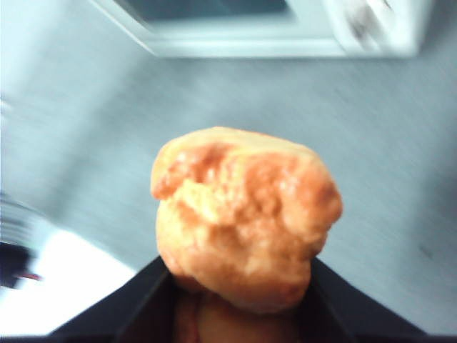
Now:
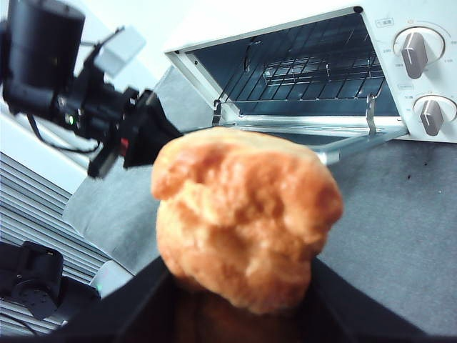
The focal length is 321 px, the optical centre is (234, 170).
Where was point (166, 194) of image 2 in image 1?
moved
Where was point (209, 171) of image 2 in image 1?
moved
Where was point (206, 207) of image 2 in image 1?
moved
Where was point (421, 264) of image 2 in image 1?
[360, 194]
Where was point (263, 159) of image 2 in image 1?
moved
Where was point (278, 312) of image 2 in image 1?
on the gripper
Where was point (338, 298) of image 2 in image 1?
on the gripper
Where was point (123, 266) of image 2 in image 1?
[60, 224]
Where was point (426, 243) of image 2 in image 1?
[365, 172]
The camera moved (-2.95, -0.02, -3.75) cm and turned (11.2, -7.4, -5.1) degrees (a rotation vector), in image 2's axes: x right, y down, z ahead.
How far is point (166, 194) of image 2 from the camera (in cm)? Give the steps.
In image 1: it moved, so can't triangulate
Depth by eye: about 8.3 cm
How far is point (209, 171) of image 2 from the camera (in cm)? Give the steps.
In image 1: it moved, so can't triangulate
Depth by eye: about 7.8 cm
